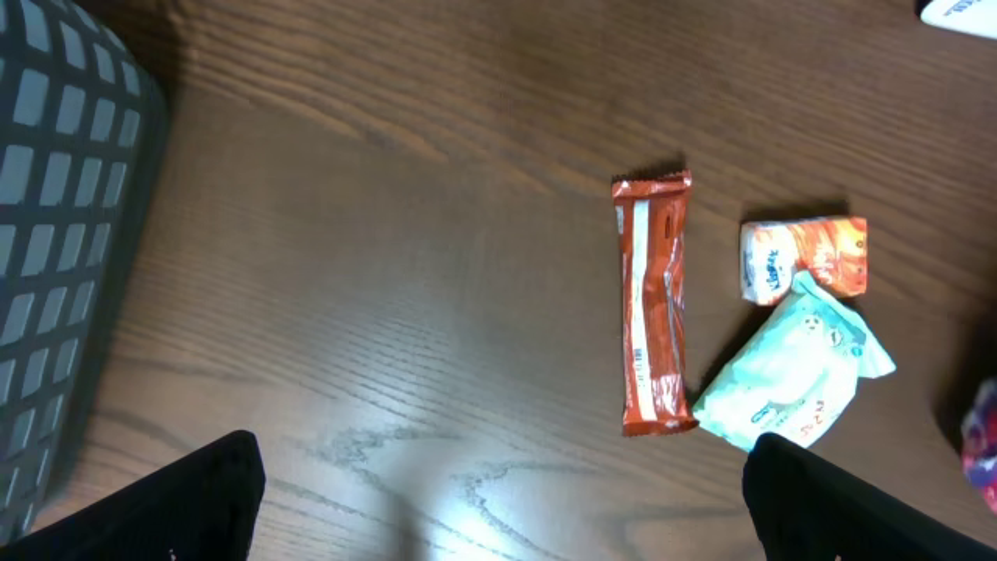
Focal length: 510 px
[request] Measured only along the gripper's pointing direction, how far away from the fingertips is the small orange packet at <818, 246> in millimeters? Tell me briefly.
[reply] It's 233 millimeters.
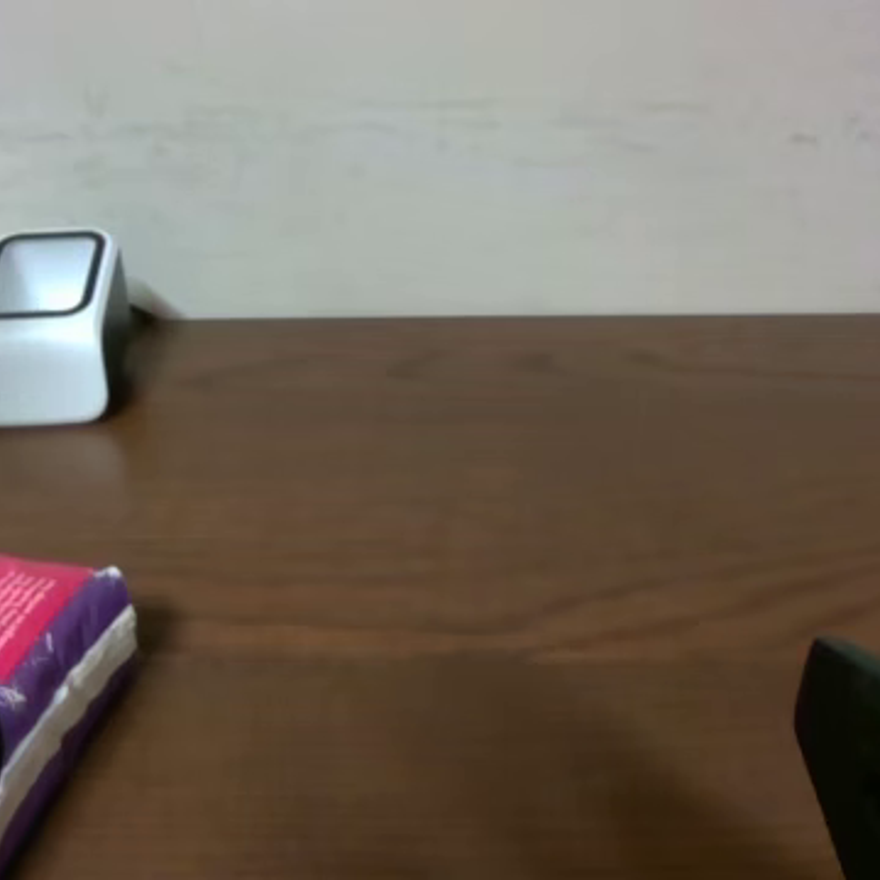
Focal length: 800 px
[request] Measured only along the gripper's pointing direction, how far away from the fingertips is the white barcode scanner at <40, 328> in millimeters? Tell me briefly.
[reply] It's 368 millimeters.
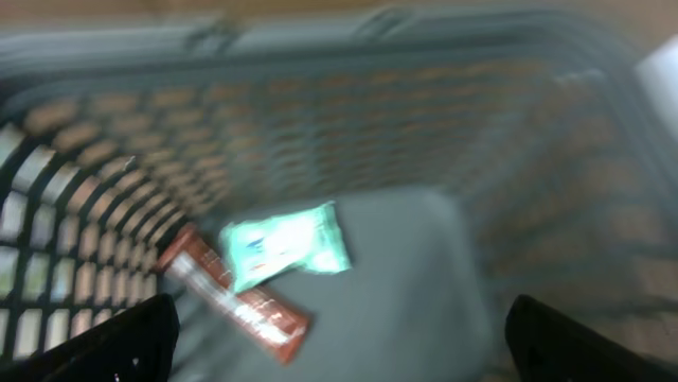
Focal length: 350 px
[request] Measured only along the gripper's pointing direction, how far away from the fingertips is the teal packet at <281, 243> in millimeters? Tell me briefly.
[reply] It's 252 millimeters.
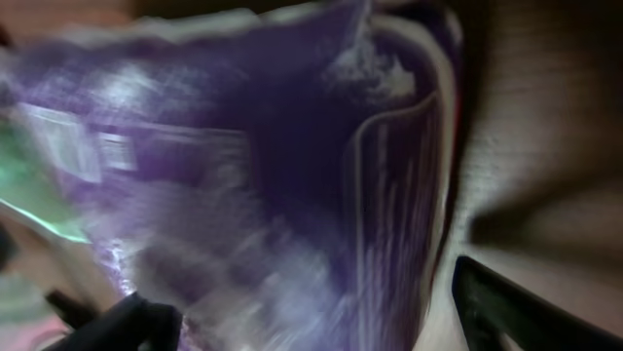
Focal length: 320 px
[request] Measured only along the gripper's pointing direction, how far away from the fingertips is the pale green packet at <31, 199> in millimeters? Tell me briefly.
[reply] It's 124 millimeters.
